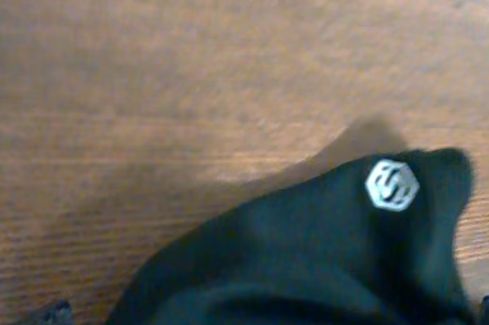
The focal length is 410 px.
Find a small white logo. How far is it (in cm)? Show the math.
Location: (393, 185)
Opposite edges: (366, 180), (417, 190)
Span in the image = √((417 - 366)² + (190 - 180)²) = 52 px
True span ≈ 2.0 cm
Distance = focal length × true span / span in the image = 410 × 2.0 / 52 = 15.8 cm
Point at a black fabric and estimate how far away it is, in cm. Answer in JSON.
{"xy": [299, 305], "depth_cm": 13.4}
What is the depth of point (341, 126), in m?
0.167
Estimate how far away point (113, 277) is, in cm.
12.1
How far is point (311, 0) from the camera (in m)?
0.172
